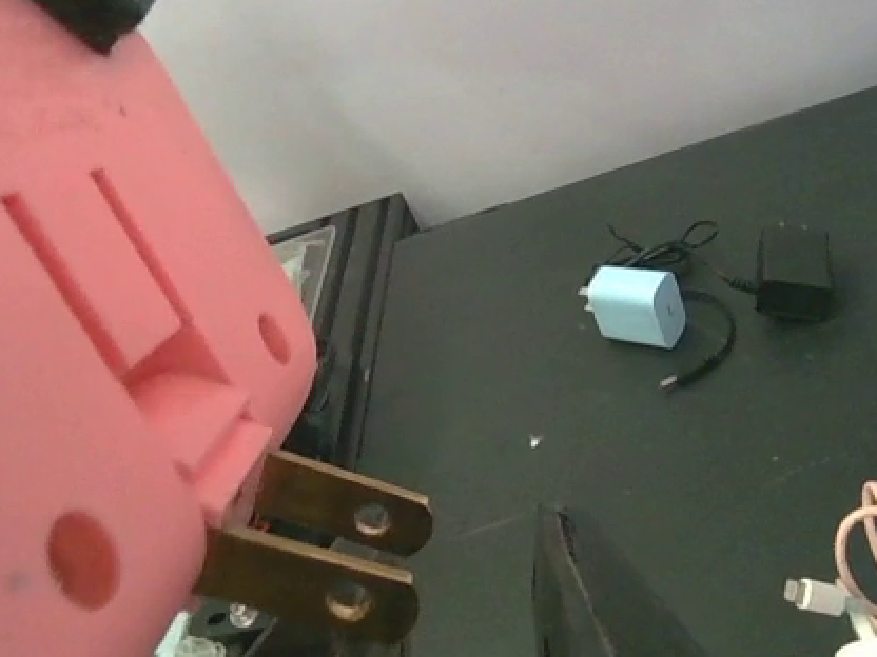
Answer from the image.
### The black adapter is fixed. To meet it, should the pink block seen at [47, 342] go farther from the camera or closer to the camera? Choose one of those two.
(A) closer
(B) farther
(B)

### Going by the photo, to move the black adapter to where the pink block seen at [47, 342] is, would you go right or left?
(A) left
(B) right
(A)

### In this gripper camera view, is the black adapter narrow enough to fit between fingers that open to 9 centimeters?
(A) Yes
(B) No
(A)

